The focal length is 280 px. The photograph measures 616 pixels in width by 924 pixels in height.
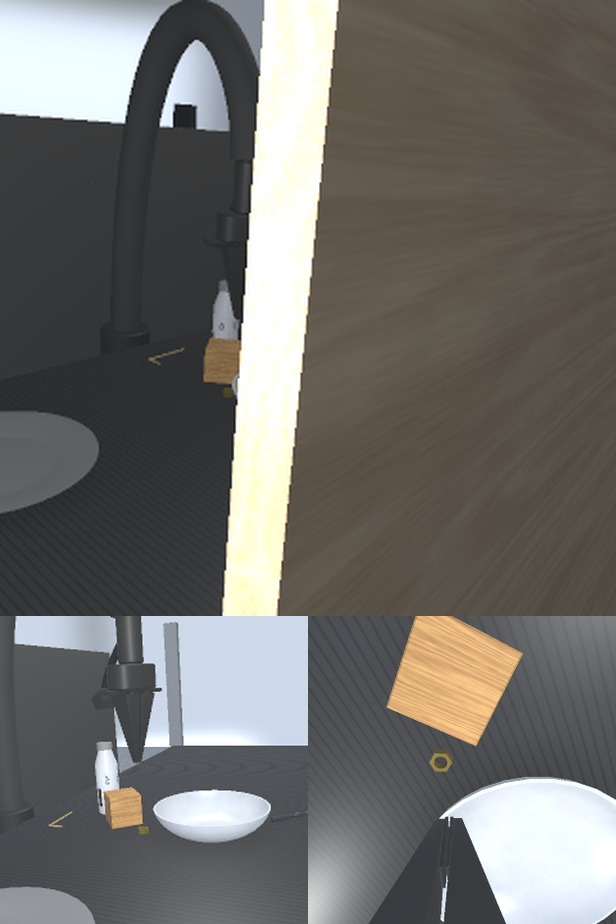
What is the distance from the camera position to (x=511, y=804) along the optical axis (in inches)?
9.69

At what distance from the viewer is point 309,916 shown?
326mm

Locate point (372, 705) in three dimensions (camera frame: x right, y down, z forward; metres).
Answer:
(-0.068, -0.049, 0.214)

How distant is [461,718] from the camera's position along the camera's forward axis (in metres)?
0.160

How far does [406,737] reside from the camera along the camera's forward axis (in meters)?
0.225

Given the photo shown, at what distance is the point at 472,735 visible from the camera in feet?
0.538

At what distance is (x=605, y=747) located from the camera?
22.6 cm

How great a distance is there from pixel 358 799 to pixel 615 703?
22.8 cm

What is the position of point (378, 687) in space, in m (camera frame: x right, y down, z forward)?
(-0.062, -0.060, 0.208)

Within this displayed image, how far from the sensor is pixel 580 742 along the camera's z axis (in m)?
0.224

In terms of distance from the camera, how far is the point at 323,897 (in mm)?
311

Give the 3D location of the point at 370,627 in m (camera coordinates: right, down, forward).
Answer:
(-0.062, -0.096, 0.191)

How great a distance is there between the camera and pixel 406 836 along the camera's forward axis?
27.0cm
